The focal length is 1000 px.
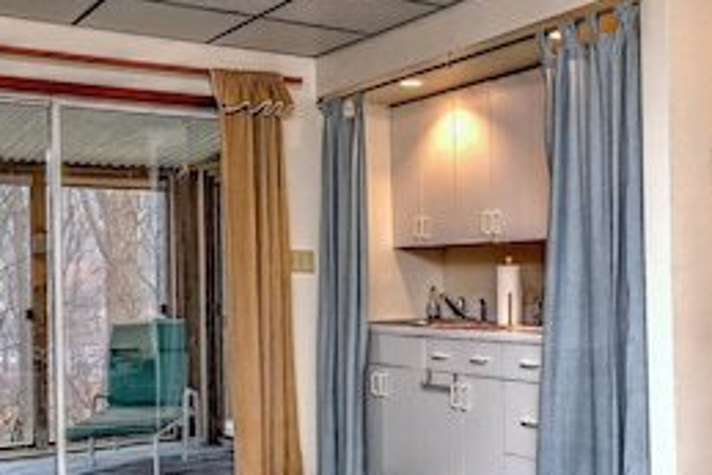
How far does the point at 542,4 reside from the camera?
3.95 m

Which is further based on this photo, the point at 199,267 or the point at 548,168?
the point at 199,267

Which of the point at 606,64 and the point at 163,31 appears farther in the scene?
the point at 163,31

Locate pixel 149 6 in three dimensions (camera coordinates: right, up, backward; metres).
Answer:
(-0.88, 1.02, -4.68)

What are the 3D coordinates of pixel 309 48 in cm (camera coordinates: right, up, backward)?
(-22, 100, -543)

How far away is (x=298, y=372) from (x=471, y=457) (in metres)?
1.31

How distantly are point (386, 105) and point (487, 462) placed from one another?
2.14m

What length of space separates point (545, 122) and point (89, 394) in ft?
8.69

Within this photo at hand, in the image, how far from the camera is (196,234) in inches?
213

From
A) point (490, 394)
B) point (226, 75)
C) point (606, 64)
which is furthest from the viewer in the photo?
point (226, 75)

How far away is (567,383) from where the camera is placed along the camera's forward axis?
12.2 ft

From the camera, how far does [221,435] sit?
17.9ft

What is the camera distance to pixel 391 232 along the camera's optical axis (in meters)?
5.62

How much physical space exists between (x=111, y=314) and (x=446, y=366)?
1.70m

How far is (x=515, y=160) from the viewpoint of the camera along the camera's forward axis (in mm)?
4594

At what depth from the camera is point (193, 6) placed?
15.3 ft

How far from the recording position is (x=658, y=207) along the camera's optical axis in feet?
11.1

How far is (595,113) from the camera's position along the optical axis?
3.65 metres

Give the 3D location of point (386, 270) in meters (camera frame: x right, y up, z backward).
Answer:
(0.18, -0.18, -5.58)

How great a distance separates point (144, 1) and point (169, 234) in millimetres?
1269

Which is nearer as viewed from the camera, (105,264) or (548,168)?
(548,168)

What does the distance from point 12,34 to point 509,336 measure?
2.68 m

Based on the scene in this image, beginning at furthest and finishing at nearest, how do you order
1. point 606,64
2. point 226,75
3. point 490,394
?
point 226,75
point 490,394
point 606,64
